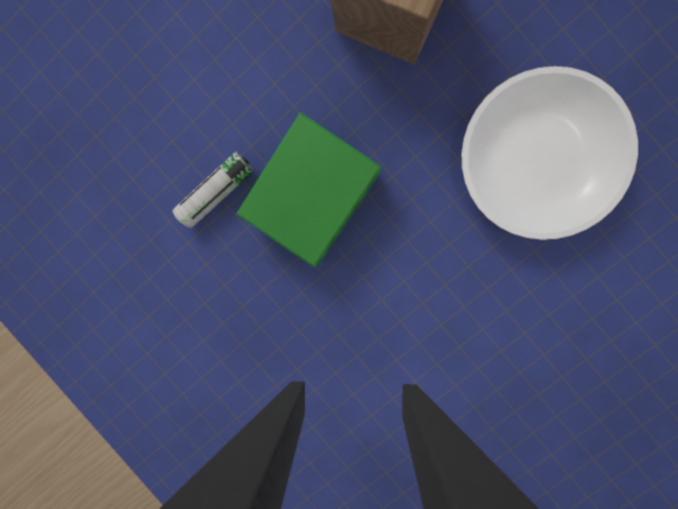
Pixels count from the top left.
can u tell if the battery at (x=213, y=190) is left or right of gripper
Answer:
I'd say left.
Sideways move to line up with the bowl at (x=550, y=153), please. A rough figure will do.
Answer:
Something like 4 inches right.
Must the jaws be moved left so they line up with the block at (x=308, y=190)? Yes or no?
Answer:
yes
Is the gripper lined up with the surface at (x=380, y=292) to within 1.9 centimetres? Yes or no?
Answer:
no
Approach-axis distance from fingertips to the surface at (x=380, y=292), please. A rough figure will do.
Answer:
Close to 2 inches.
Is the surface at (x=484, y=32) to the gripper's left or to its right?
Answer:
Right, judging by the image.
